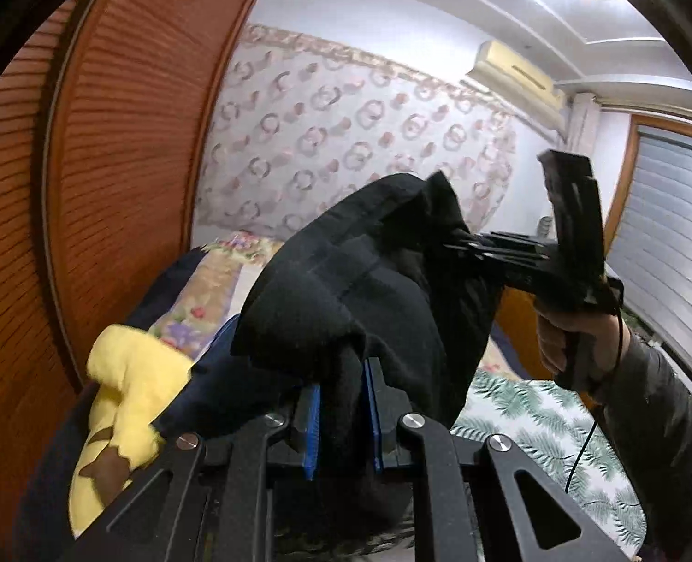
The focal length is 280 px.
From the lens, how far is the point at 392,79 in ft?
5.234

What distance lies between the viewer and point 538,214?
202.3 cm

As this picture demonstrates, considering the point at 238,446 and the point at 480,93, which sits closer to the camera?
the point at 238,446

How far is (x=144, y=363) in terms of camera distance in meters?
0.285

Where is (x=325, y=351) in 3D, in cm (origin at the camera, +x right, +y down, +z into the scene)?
(-0.8, 2.7, 10.7)

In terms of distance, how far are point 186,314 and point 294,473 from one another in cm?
69.0

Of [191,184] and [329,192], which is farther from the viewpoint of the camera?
[329,192]

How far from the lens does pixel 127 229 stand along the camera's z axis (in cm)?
58.8

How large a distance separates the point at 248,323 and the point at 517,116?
2.494 metres

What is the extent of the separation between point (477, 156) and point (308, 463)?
2.258 meters

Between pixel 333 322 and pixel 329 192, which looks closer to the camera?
pixel 333 322

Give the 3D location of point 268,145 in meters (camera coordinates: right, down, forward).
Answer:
(-0.528, -0.941, 1.757)

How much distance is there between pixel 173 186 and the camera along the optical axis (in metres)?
0.807

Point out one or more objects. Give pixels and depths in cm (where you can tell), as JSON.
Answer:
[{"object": "yellow plush toy", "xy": [121, 393], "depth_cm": 25.2}, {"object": "folded navy garment", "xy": [241, 384]}, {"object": "black garment", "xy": [361, 287]}, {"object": "patterned curtain", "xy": [351, 139], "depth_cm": 178.3}]

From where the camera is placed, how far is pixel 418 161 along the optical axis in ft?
6.104

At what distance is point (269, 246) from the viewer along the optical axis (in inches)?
50.18

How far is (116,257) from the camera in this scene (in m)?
0.555
